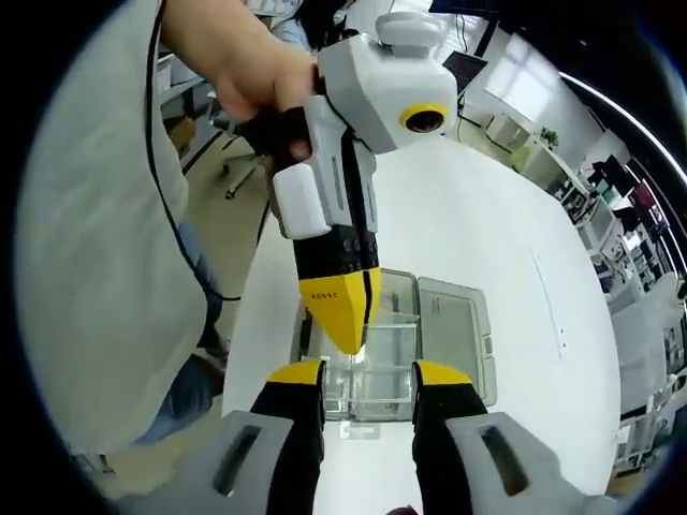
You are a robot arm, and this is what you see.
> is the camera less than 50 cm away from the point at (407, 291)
Yes.
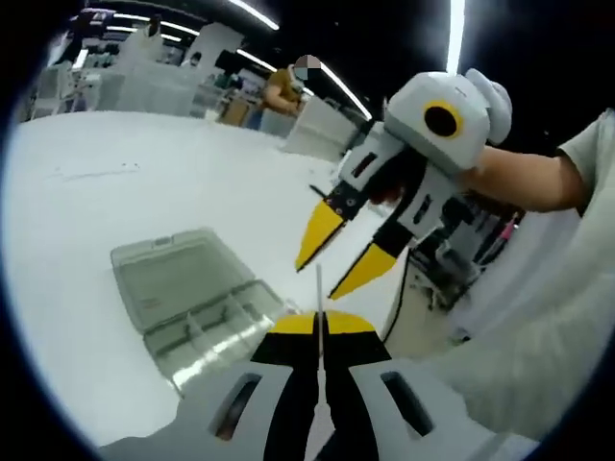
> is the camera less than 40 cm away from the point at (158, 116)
No.
